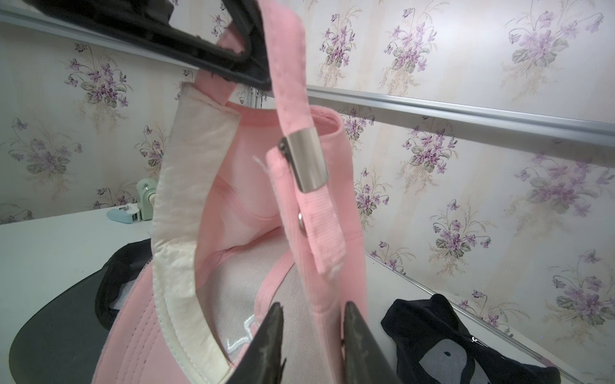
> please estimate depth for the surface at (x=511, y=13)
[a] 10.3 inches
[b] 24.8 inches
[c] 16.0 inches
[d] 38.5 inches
[c] 16.0 inches
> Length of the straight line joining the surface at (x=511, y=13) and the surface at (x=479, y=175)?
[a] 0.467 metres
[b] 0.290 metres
[b] 0.290 metres
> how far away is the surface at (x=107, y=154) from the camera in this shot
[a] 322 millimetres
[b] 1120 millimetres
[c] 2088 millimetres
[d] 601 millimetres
[d] 601 millimetres
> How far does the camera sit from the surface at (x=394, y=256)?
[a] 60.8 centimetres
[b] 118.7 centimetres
[a] 60.8 centimetres
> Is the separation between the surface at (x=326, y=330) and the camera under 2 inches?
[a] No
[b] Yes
[a] No
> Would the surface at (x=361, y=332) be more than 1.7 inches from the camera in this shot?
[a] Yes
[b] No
[a] Yes
